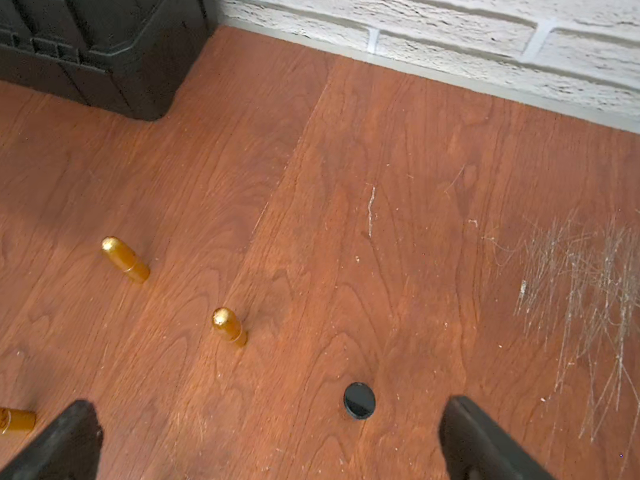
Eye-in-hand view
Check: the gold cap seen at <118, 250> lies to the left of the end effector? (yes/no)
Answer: yes
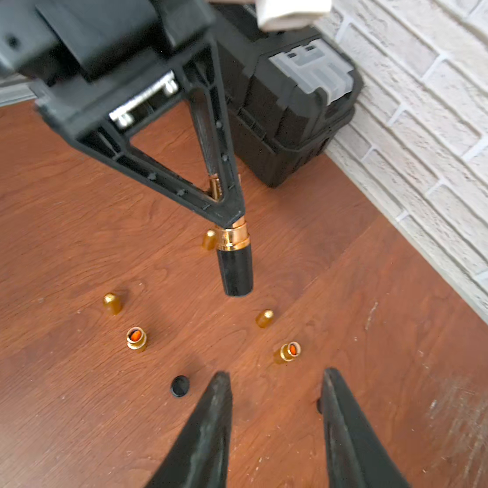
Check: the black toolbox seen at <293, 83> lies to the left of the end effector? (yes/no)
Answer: no
